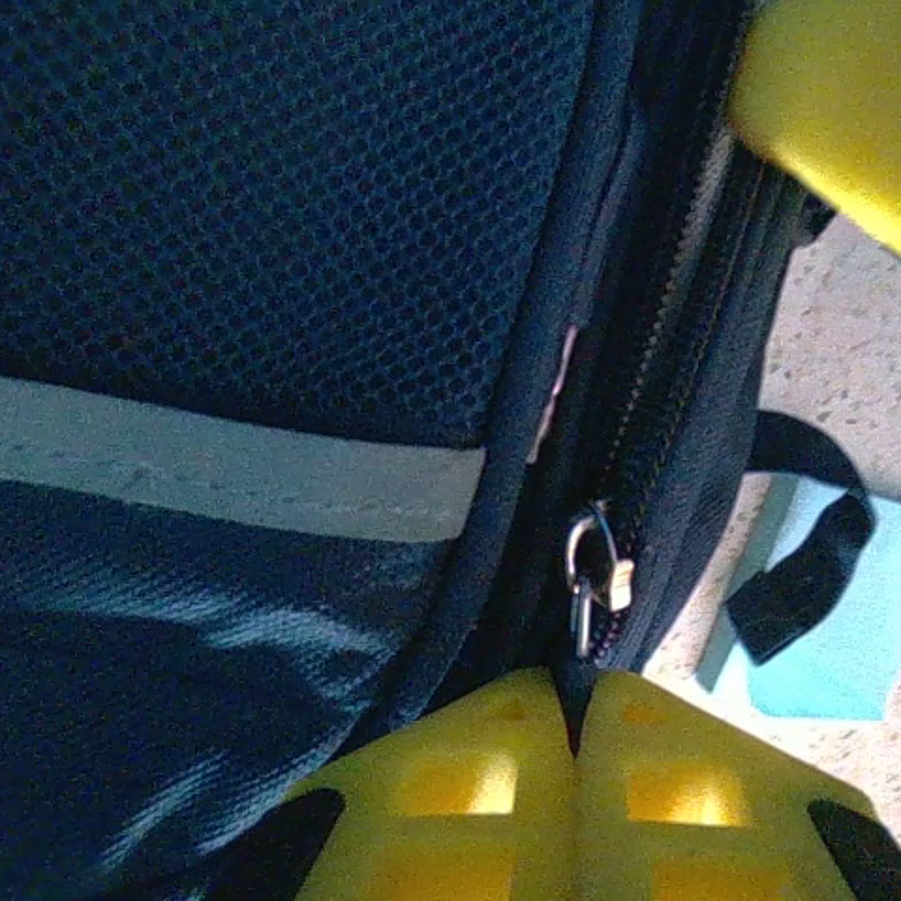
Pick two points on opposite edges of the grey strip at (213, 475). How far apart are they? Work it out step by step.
Physical span ≈ 1.1 cm
Edge pixels: (208, 514), (222, 420)
Span in the image = √((222 − 208)² + (514 − 420)²) = 95 px
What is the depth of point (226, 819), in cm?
9.5
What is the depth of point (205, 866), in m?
0.098
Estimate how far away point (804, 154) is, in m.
0.081
